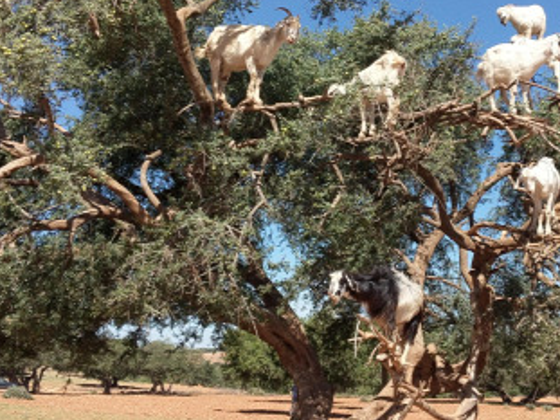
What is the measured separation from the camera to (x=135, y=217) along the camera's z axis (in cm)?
944

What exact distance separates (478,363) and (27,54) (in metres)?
6.27

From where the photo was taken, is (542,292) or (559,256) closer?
(559,256)

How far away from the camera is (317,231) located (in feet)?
28.9

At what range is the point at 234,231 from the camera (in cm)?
877

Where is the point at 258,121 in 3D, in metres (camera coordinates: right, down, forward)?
(-0.28, -1.18, 10.82)

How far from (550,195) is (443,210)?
5.08 feet

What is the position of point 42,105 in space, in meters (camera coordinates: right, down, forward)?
(-2.44, -1.08, 8.60)

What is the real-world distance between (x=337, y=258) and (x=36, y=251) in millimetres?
3556

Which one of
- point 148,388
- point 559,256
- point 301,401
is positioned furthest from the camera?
point 148,388

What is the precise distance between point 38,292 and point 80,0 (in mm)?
3390

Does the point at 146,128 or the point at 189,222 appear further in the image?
the point at 146,128

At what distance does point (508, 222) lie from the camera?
1229cm

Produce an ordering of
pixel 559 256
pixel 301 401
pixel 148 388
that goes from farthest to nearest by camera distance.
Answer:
pixel 148 388, pixel 301 401, pixel 559 256

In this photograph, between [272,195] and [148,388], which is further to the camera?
[148,388]

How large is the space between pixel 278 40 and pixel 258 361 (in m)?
36.8

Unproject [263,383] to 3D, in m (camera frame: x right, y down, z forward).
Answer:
(-0.85, 9.67, 45.69)

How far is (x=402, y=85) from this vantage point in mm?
8293

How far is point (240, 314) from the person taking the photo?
9093 mm

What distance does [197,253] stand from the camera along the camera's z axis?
8.47 meters

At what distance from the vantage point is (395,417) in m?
7.76

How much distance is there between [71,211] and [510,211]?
21.8 ft

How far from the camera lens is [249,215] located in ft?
28.0
